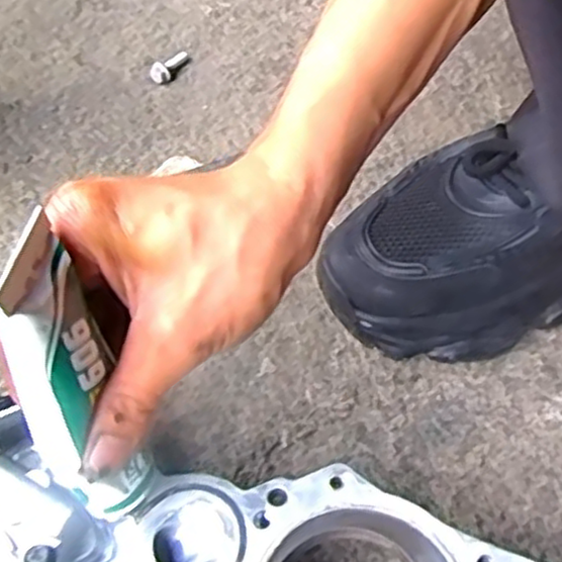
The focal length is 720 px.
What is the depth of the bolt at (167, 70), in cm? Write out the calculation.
Endpoints: (149, 75), (190, 58)
Actual size ~ 3.4 cm
Apparent size = sqrt((190 - 149)**2 + (75 - 58)**2) = 44 px
Depth = focal length * actual size / apparent size = 720 * 3.4 / 44 = 55.6 cm
